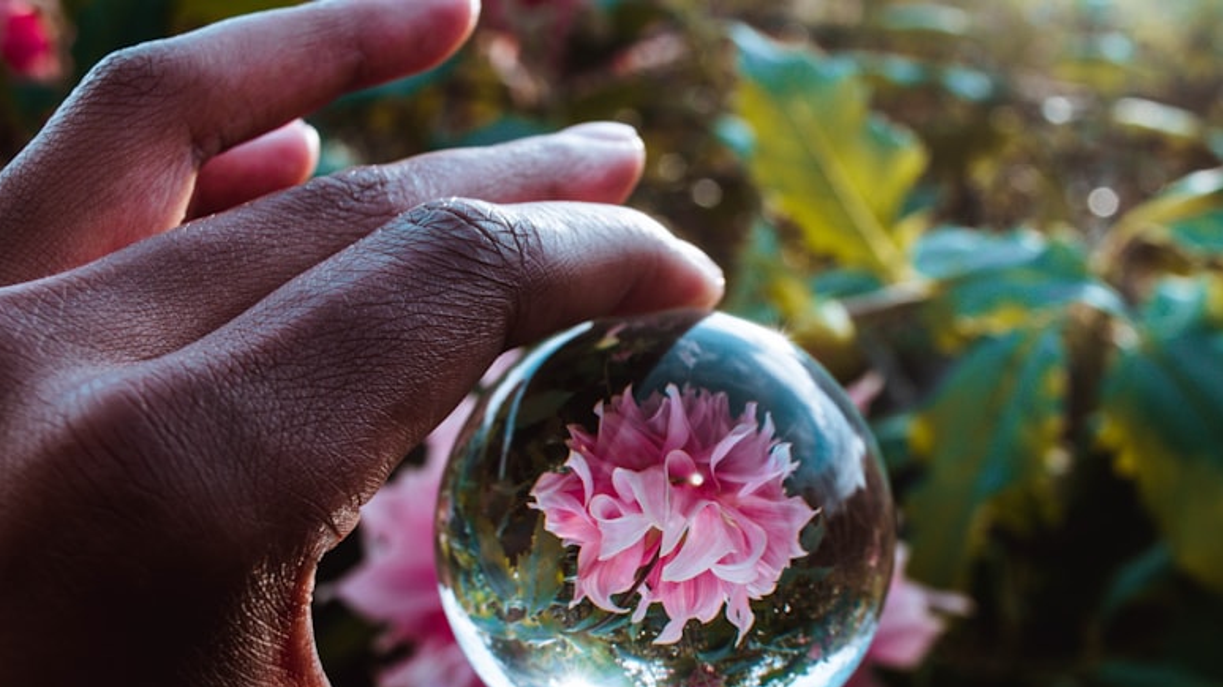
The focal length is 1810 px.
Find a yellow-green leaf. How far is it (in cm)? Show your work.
Location: (983, 447)
Edge pixels: (920, 580), (1040, 330)
Apparent span = √((1040 − 920)² + (580 − 330)²) = 277 px
True span ≈ 5.9 cm
Depth = focal length × true span ÷ apparent span = 1810 × 5.9 ÷ 277 = 38.6 cm
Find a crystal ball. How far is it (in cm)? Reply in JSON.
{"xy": [664, 539], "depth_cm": 25.9}
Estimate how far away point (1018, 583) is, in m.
0.504
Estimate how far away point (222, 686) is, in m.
0.253
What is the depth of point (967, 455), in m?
0.387
